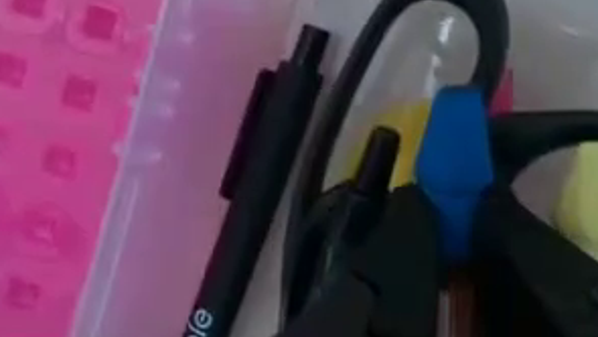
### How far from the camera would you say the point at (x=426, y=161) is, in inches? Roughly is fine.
Its depth is about 4 inches.

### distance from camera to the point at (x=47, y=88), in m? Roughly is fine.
About 0.16 metres from the camera.

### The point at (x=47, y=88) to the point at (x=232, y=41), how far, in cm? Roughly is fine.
5 centimetres or so.

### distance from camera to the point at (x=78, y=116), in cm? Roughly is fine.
About 16 centimetres.

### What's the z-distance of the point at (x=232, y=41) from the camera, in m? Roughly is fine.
Estimated at 0.14 metres.

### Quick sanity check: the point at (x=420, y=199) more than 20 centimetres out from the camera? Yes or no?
no

